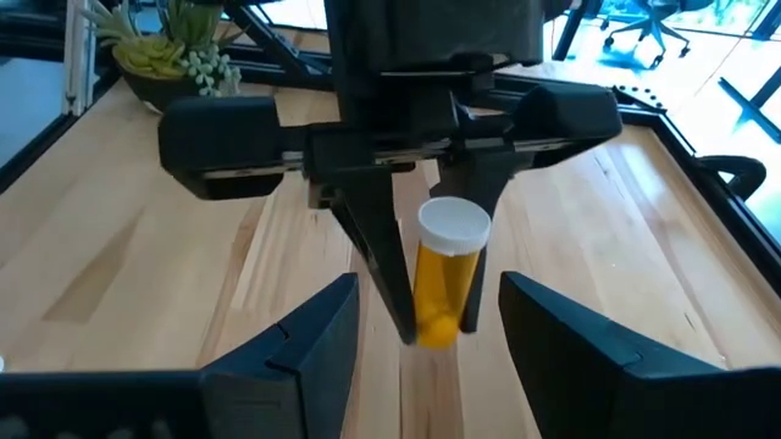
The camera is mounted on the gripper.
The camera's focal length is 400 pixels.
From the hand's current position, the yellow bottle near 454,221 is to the right.
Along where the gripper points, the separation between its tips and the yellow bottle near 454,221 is 0.041 metres.
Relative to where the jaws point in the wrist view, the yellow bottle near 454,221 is 0.003 metres up.
